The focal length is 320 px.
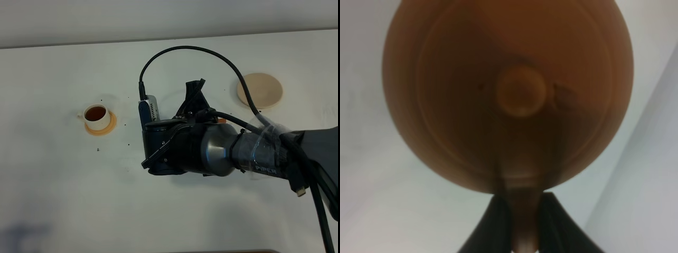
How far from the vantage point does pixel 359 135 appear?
0.158 metres

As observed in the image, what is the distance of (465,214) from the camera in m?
0.285

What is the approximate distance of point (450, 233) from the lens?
0.290 m

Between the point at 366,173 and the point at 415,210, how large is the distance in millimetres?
65

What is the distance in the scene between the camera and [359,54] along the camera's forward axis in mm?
135

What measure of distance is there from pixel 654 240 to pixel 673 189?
82mm

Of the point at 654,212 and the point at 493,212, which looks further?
the point at 654,212

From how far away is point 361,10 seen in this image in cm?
12.5

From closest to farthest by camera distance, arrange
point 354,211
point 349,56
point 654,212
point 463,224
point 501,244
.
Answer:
1. point 501,244
2. point 349,56
3. point 354,211
4. point 463,224
5. point 654,212

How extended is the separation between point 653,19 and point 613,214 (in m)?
0.268

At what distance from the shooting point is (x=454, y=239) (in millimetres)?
300

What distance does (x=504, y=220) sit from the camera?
0.095m

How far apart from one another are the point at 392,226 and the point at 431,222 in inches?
1.48

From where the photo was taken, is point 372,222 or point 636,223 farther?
point 636,223

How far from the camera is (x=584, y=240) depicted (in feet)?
0.273

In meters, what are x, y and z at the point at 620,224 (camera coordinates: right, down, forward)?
(0.157, 0.134, 0.450)

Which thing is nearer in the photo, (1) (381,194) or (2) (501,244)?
(2) (501,244)

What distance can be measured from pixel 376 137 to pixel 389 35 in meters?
0.056

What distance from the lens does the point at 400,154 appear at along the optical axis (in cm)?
18.5

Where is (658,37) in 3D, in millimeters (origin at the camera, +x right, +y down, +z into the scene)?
(152, -92, 324)

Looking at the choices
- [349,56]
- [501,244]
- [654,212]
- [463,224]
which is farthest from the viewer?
[654,212]

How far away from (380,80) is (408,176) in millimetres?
76

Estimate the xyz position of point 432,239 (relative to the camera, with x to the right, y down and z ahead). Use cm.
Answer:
(-6.4, 9.5, 27.4)
